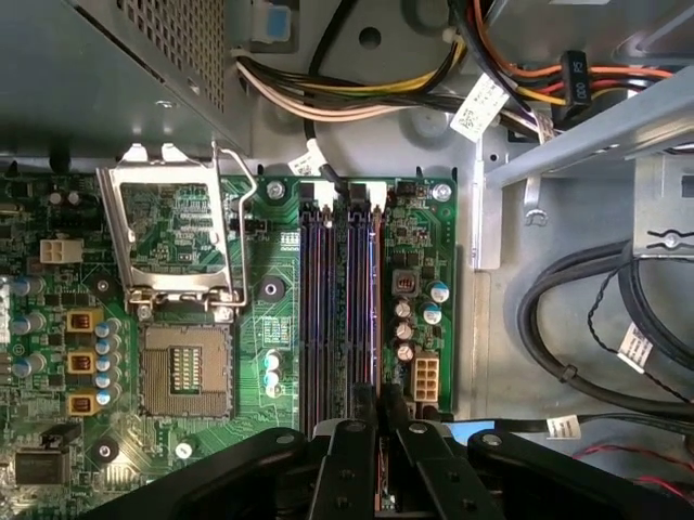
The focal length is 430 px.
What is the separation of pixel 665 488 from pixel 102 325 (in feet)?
0.869

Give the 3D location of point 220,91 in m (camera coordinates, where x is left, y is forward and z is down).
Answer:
(0.044, 0.149, -0.060)

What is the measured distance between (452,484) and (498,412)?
0.458 ft

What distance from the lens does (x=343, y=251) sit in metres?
0.184

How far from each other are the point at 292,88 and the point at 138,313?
0.118 m

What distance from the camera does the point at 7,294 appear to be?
189 millimetres

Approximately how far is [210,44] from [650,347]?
0.729 feet

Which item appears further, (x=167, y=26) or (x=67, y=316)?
(x=67, y=316)

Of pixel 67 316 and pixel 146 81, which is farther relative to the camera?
pixel 67 316

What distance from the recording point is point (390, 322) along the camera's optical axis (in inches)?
7.21

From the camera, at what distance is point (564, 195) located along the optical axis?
0.656ft

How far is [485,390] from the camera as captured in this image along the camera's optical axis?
0.206 metres

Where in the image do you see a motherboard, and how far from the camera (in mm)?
(249, 326), 190 mm

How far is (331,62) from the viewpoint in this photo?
194mm

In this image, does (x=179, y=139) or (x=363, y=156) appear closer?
(x=179, y=139)

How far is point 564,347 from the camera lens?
20.6cm

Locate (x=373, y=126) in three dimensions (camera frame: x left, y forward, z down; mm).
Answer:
(-12, 196, -63)

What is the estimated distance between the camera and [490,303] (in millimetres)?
204
